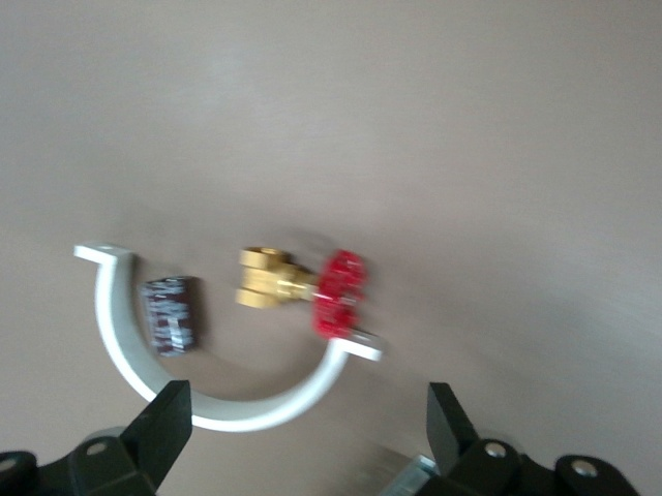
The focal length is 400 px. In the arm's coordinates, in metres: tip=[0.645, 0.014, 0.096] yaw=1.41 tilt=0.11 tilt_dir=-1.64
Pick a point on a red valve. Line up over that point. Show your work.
Red valve: at (338, 295)
Spot straight below the gripper: (330, 345)
Gap right in the picture ≈ 0.007 m
Gap up in the picture ≈ 0.034 m
Picture right, in the arm's axes = (cos(yaw), sin(yaw)) = (cos(1.41), sin(1.41)) = (0.160, 0.987)
Picture up, in the arm's axes = (-sin(yaw), cos(yaw)) = (-0.987, 0.160)
Move = gap right × picture right + gap up × picture up = 0.007 × (0.160, 0.987) + 0.034 × (-0.987, 0.160) = (-0.032, 0.012) m
New position = tip + move = (0.645, 0.014) + (-0.032, 0.012) = (0.613, 0.026) m
Distance to move = √((-0.032)² + 0.012²) = 0.034 m
Lined up before the move (within 0.02 m)? 0.034 ≥ 0.02, so no
